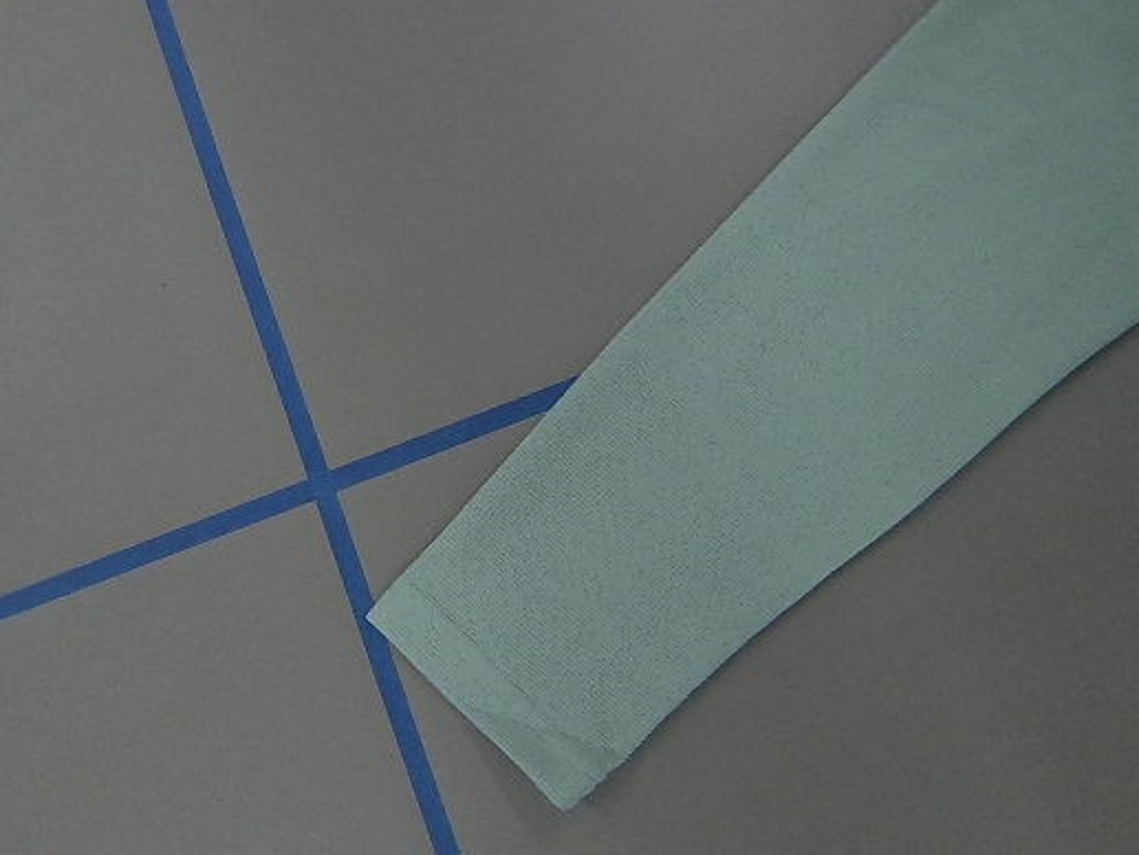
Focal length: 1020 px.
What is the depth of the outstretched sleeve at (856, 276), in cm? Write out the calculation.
True size ≈ 14.7 cm
Edge pixels: (761, 187), (1011, 420)
Size in the image = √((1011 − 761)² + (420 − 187)²) = 342 px
Depth = focal length × true size / size in the image = 1020 × 14.7 / 342 = 43.8 cm
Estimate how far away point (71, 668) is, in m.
0.455
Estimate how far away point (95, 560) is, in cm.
46.1
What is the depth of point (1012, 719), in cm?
42.5
